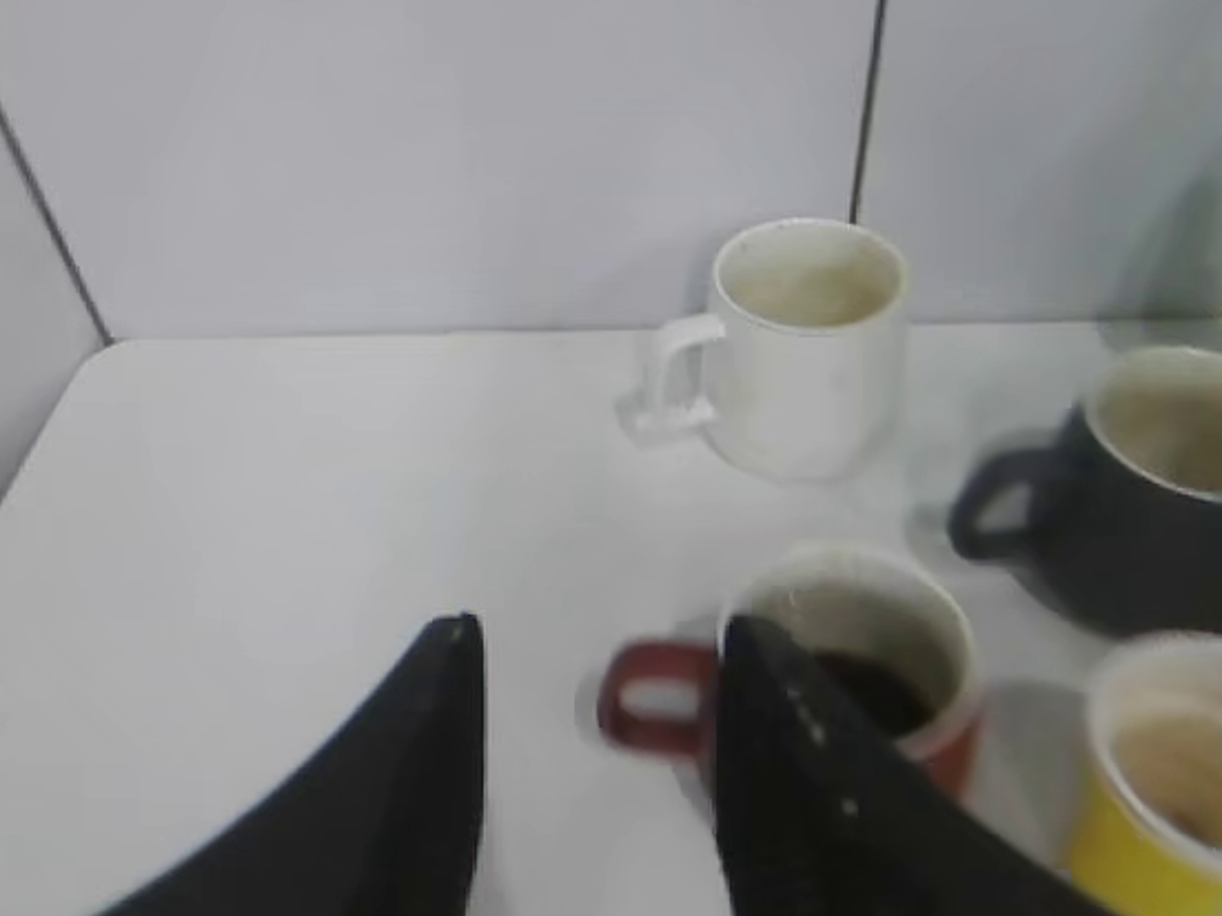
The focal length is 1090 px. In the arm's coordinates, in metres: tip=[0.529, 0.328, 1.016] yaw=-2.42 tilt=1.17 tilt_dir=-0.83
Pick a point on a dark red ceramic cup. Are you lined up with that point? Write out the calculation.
Dark red ceramic cup: pixel (868, 664)
Where the gripper would land, going straight down: below the picture
Gap right in the picture ≈ 0.089 m
Gap up in the picture ≈ 0.143 m
Picture right, in the arm's axes = (cos(yaw), sin(yaw)) = (cos(-2.42), sin(-2.42)) = (-0.751, -0.661)
Picture up, in the arm's axes = (-sin(yaw), cos(yaw)) = (0.661, -0.751)
Move = gap right · picture right + gap up · picture up = 0.089 · (-0.751, -0.661) + 0.143 · (0.661, -0.751) = (0.028, -0.166) m
Goal = tip + move = (0.529, 0.328) + (0.028, -0.166) = (0.557, 0.162) m
Distance to move = √(0.028² + (-0.166)²) = 0.168 m
Lined up (within 0.02 m)? 0.168 ≥ 0.02, so no
